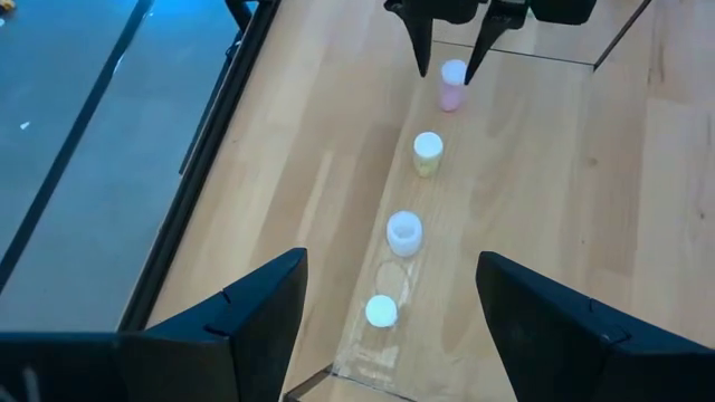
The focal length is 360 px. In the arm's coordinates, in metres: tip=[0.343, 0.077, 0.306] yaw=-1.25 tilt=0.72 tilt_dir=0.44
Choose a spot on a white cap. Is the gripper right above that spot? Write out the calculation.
White cap: at (381, 308)
Going straight down, the gripper lands at: (401, 318)
Offset right in the picture ≈ -0.017 m
Offset up in the picture ≈ 0.005 m
Picture right, in the arm's axes = (cos(yaw), sin(yaw)) = (cos(-1.25), sin(-1.25)) = (0.315, -0.949)
Picture up, in the arm's axes = (-sin(yaw), cos(yaw)) = (0.949, 0.315)
Move = offset right * picture right + offset up * picture up = -0.017 * (0.315, -0.949) + 0.005 * (0.949, 0.315) = (-0.001, 0.018) m
Goal = tip + move = (0.343, 0.077) + (-0.001, 0.018) = (0.342, 0.095) m
Length of the move = sqrt((-0.001)^2 + 0.018^2) = 0.018 m
Lined up (within 0.02 m)? 0.018 < 0.02, so yes
